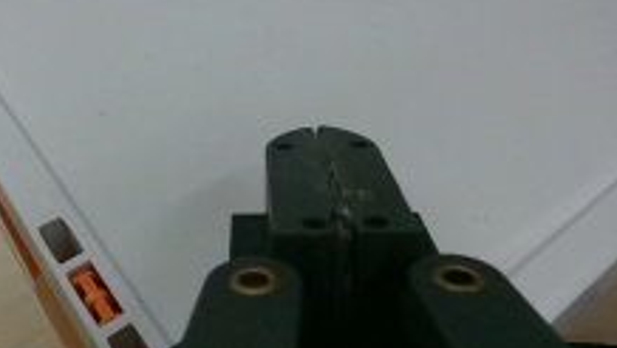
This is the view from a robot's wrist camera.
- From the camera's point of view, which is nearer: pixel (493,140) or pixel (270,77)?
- Going with pixel (493,140).
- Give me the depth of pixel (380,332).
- Its depth is about 3.2 inches.
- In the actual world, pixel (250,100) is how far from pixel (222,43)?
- Just about 1.1 inches.
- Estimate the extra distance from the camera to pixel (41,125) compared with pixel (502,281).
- Pixel (41,125) sits 1.8 inches further back.
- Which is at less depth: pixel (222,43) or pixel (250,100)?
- Pixel (250,100) is closest.
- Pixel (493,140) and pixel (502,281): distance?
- That's roughly 2.1 inches.
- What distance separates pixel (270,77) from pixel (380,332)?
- Roughly 2.9 inches.
